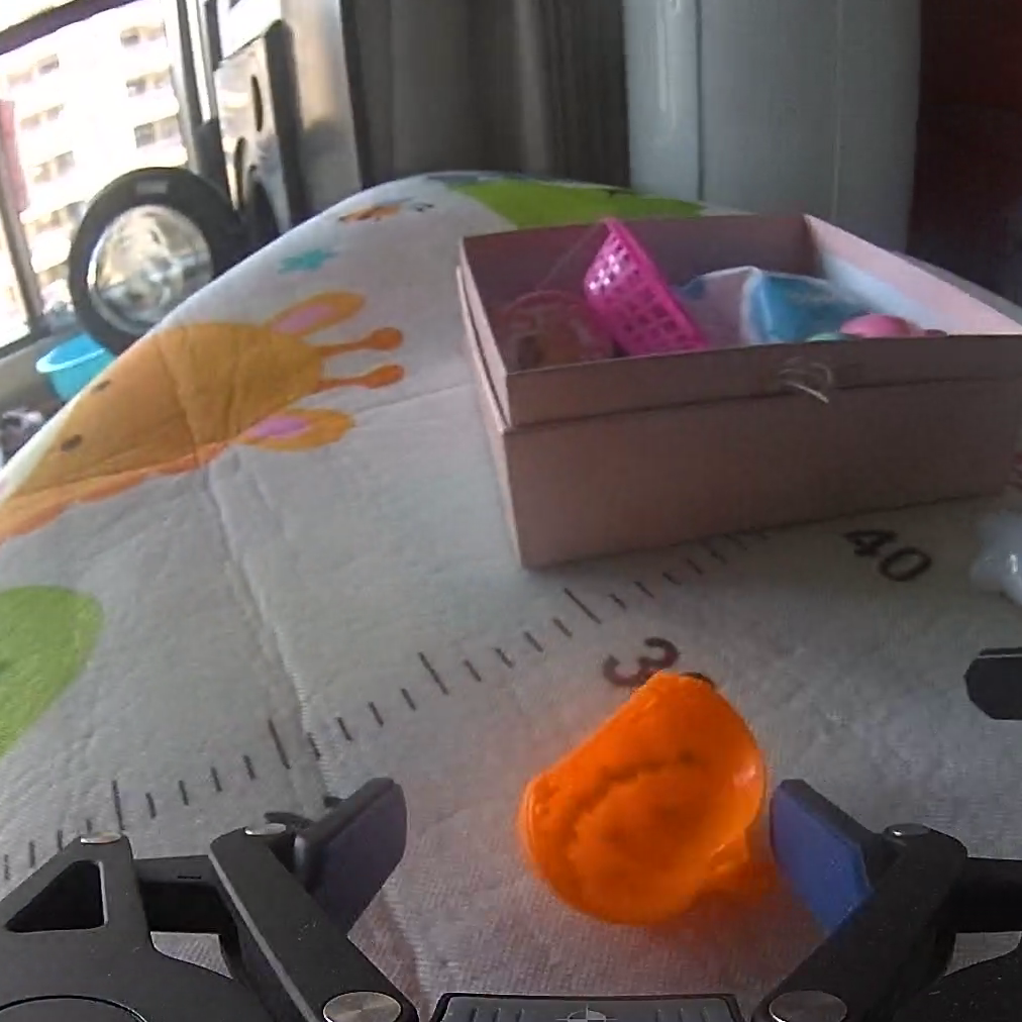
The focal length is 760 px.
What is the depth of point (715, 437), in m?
0.22
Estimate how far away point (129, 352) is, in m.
0.41
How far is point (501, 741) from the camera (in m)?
0.19
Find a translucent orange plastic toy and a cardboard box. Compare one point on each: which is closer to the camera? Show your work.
Translucent orange plastic toy: pixel (640, 823), depth ~ 13.4 cm
Cardboard box: pixel (629, 453), depth ~ 22.2 cm
Compare the depths: 13.4 < 22.2
Closer: translucent orange plastic toy
